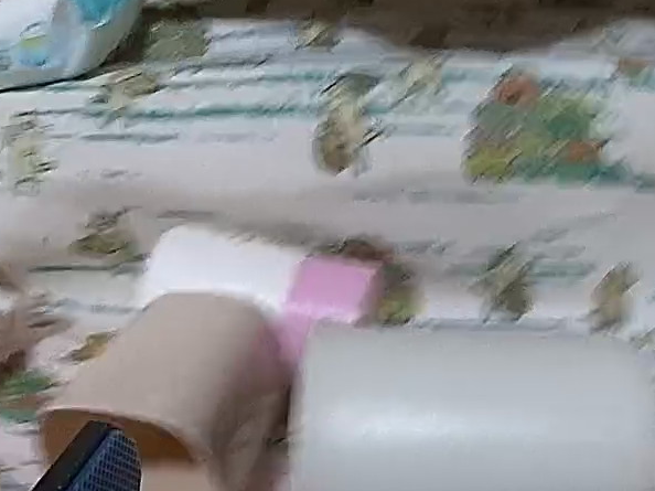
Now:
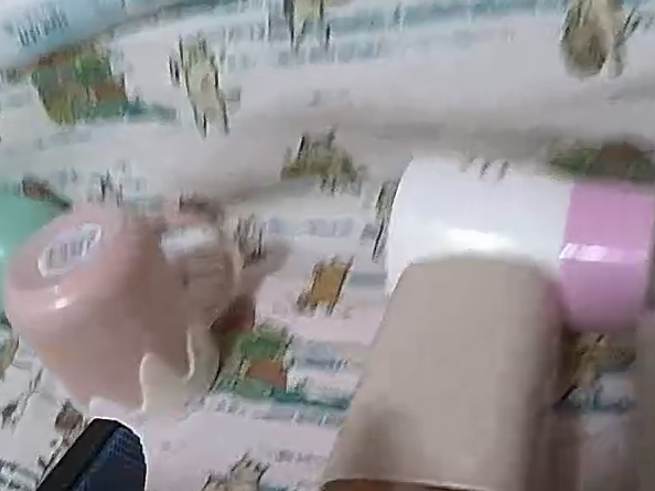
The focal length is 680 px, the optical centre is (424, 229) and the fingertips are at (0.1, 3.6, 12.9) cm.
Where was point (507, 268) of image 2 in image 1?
[230, 303]
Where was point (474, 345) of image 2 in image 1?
[185, 345]
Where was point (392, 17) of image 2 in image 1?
[183, 112]
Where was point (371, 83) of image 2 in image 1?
[157, 167]
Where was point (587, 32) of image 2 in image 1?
[336, 137]
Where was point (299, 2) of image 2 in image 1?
[114, 93]
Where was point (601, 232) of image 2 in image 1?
[320, 291]
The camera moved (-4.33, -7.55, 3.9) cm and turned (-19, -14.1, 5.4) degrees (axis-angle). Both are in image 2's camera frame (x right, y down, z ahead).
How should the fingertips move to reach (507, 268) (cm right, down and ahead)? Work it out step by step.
In image 1: (230, 303)
Lens distortion: small
With the camera's turn undone = (230, 303) rotated by (19, 14.1, -5.4) degrees = (399, 85)
Parallax in y = 85 - 268 = -183 px
Pixels from centre = 85 - 229 = -144 px
Depth = (focal length * move down - pixels from centre * move ahead) / parallax = (680 * (-7.55) - (-144) * 3.9) / (-183) = (-5134 - (-561.6)) / (-183) = -4572.4 / (-183) = 25.0 cm
Right of the camera = (x - centre x) * depth / focal length = (507 - 424) * 25.0 / 680 = 3.1 cm
Down from the camera = (y - centre y) * depth / focal length = (268 - 229) * 25.0 / 680 = 1.4 cm
From the fingertips = (right, down, depth) - fingertips = (3.1, 1.4, 25.0) - (0.1, 3.6, 12.9) = (3.0, -2.2, 12.1) cm
Between the fingers? no
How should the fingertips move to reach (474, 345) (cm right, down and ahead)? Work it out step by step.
In image 1: (185, 345)
Lens distortion: noticeable, but triangulation still works here
With the camera's turn undone = (185, 345) rotated by (19, 14.1, -5.4) degrees = (364, 130)
Parallax in y = 130 - 345 = -215 px
Pixels from centre = 130 - 229 = -99 px
Depth = (focal length * move down - pixels from centre * move ahead) / parallax = (680 * (-7.55) - (-99) * 3.9) / (-215) = (-5134 - (-386.1)) / (-215) = -4747.9 / (-215) = 22.1 cm
Right of the camera = (x - centre x) * depth / focal length = (474 - 424) * 22.1 / 680 = 1.6 cm
Down from the camera = (y - centre y) * depth / focal length = (345 - 229) * 22.1 / 680 = 3.8 cm
From the fingertips = (right, down, depth) - fingertips = (1.6, 3.8, 22.1) - (0.1, 3.6, 12.9) = (1.5, 0.2, 9.2) cm
Between the fingers? no
